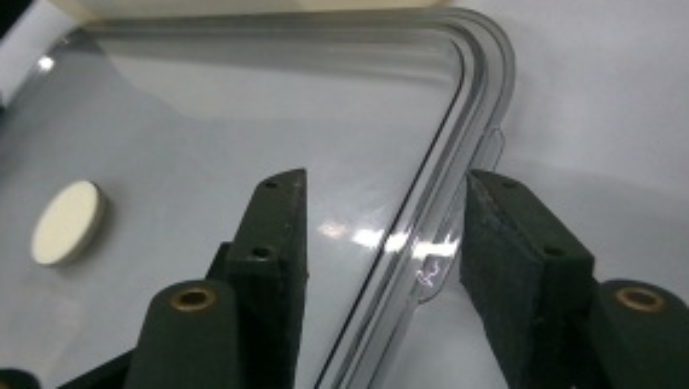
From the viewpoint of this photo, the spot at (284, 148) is 17.0 cm away.
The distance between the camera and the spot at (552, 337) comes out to 7.2 cm.
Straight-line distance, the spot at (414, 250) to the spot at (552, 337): 5.7 cm.
